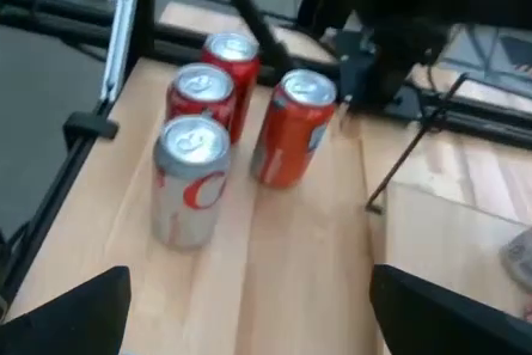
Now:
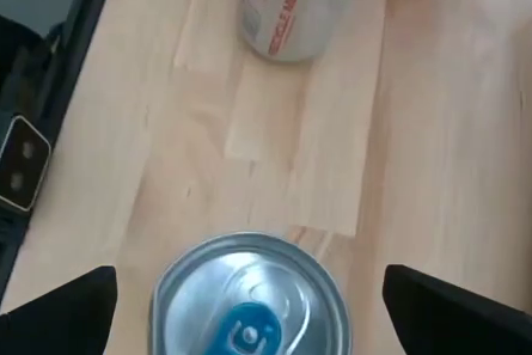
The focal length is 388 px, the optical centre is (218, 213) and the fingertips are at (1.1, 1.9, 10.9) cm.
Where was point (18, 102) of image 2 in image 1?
out of view
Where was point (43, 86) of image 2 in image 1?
[8, 266]
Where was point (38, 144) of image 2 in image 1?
out of view
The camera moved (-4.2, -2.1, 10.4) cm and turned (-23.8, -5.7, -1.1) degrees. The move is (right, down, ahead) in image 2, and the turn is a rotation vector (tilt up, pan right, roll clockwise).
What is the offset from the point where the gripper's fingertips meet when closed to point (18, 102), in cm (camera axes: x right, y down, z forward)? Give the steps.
Same point in image 1: out of view, so can't triangulate
Estimated depth ≈ 20.2 cm
Right of the camera = (x − centre x) × depth ÷ focal length = (18 − 218) × 20.2 ÷ 388 = -10.4 cm
Down from the camera = (y − centre y) × depth ÷ focal length = (102 − 213) × 20.2 ÷ 388 = -5.8 cm
From the fingertips = (right, down, depth) − fingertips = (-10.4, -5.8, 20.2) − (1.1, 1.9, 10.9) = (-11.5, -7.7, 9.3) cm
Would closing now pinch that exact spot? no
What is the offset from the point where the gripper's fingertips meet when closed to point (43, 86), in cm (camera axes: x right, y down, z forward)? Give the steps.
Same point in image 1: (8, 266)
Lens distortion: small, but the parallax is too slight for a reliable depth
Estimated depth ≈ 23.3 cm
Right of the camera = (x − centre x) × depth ÷ focal length = (43 − 218) × 23.3 ÷ 388 = -10.5 cm
Down from the camera = (y − centre y) × depth ÷ focal length = (86 − 213) × 23.3 ÷ 388 = -7.6 cm
From the fingertips = (right, down, depth) − fingertips = (-10.5, -7.6, 23.3) − (1.1, 1.9, 10.9) = (-11.6, -9.5, 12.4) cm
Would closing now pinch that exact spot? no
